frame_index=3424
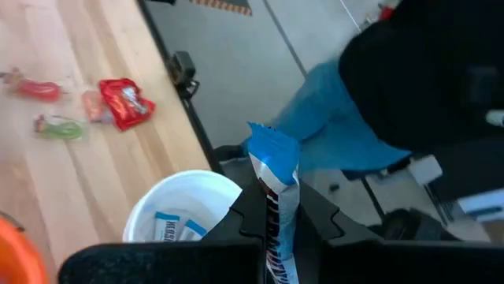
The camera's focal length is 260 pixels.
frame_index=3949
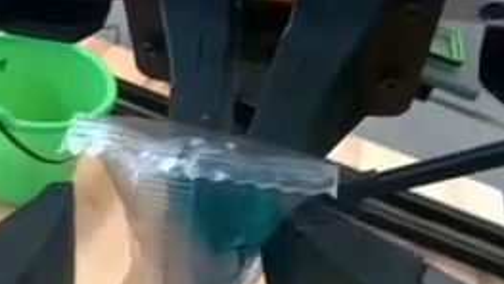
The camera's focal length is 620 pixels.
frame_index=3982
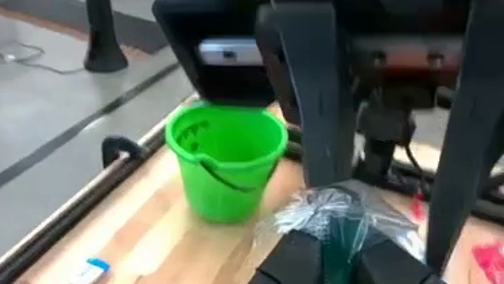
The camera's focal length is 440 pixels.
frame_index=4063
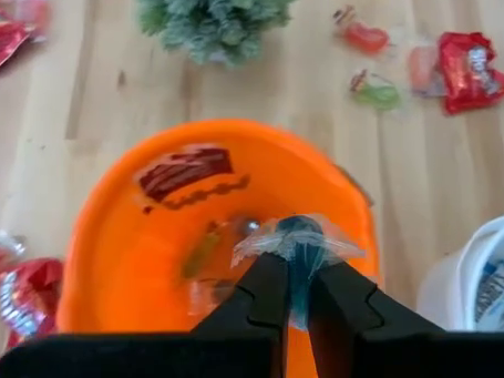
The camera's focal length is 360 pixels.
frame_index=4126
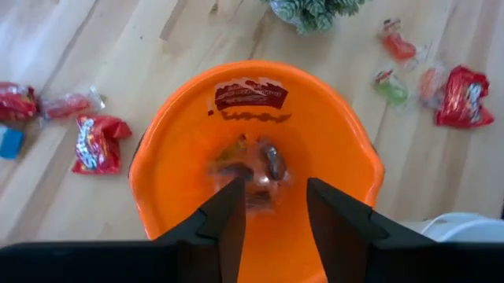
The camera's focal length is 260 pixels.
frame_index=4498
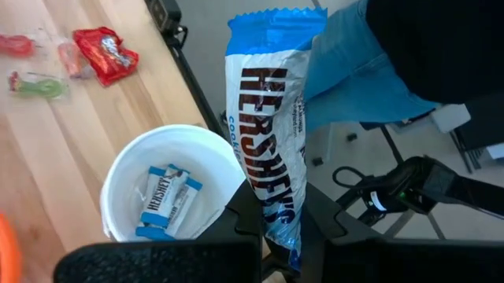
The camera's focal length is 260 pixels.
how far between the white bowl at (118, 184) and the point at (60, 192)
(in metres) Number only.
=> 0.111
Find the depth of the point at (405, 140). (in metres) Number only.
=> 2.144
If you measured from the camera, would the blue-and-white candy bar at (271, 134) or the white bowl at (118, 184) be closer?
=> blue-and-white candy bar
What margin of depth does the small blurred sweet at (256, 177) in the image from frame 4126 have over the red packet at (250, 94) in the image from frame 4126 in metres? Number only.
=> 0.077
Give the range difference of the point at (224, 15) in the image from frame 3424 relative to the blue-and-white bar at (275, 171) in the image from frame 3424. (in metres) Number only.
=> 2.007
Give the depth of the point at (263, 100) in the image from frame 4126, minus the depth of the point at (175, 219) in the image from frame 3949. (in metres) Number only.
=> 0.128
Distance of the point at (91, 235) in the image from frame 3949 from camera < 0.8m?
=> Yes.
